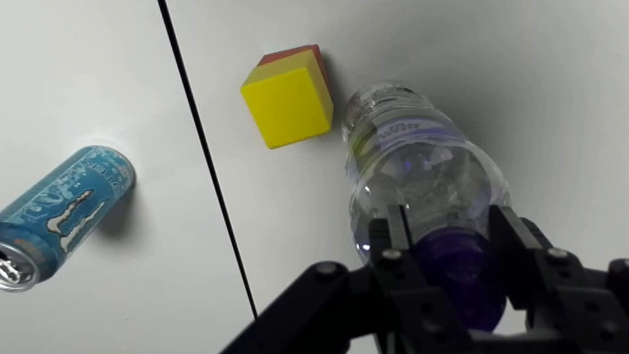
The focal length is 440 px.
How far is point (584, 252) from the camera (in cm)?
56.6
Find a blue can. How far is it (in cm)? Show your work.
Pixel: (57, 213)
Endpoints: (28, 190), (75, 248)
Size in the image = √((75 - 28)² + (248 - 190)²) = 75 px
True size ≈ 6.5 cm
Depth = focal length · true size / size in the image = 440 · 6.5 / 75 = 38.1 cm
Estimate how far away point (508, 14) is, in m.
0.41
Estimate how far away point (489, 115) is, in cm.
46.7
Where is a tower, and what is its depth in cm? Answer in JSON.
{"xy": [289, 106], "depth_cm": 30.2}
